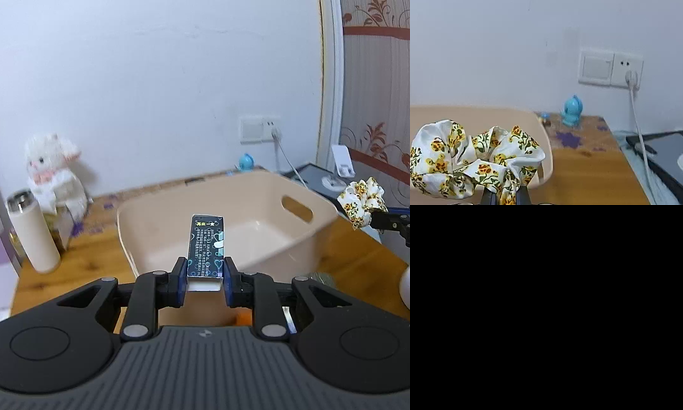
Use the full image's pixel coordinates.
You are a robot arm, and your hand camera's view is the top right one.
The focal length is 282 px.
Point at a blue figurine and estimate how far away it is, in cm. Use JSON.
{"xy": [572, 111], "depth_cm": 65.6}
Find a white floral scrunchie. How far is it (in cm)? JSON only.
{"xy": [470, 162], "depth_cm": 14.7}
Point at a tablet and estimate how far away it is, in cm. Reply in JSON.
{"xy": [675, 183], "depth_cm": 52.4}
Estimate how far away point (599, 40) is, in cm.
66.4
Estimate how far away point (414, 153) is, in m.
0.149
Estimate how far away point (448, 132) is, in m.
0.154
